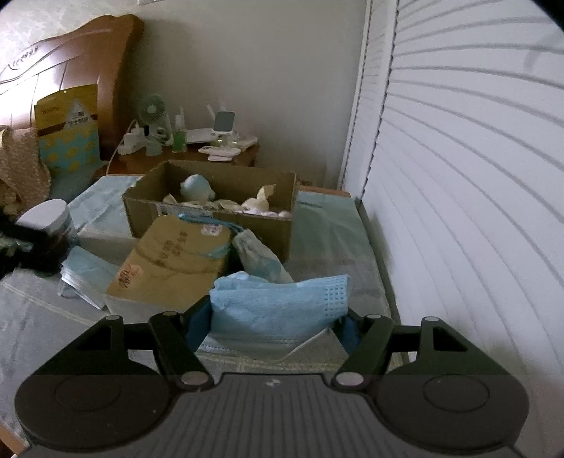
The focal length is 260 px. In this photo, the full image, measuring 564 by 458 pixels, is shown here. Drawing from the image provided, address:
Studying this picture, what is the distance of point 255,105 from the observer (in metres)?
0.890

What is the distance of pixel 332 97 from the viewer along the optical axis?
0.840 metres

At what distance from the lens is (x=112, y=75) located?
0.671 metres

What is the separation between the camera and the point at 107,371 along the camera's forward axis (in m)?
0.050

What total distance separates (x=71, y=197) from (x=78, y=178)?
0.108m

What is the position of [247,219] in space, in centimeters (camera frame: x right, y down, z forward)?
(-2.7, -2.5, 28.7)

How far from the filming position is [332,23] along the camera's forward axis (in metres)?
0.670

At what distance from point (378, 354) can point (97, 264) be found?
11.81 inches

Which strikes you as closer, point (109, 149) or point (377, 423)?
point (377, 423)

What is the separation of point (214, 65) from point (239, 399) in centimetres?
104.7

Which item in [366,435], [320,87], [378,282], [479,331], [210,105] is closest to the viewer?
[366,435]

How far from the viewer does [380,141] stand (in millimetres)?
418

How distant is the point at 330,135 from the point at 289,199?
0.653 metres

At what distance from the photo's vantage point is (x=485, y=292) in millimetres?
137

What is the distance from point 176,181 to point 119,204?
0.119 metres

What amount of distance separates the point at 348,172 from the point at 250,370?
0.811 m

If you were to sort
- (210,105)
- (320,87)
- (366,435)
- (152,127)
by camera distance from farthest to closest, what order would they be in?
(210,105) → (320,87) → (152,127) → (366,435)

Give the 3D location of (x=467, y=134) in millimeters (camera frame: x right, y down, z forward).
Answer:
(169, -94, 167)

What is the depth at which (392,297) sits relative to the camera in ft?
0.984

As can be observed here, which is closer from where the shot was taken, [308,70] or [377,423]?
[377,423]

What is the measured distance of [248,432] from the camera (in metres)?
0.038

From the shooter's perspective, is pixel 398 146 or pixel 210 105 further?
pixel 210 105

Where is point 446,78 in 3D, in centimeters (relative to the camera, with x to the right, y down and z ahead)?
(18.1, -17.0, 18.8)
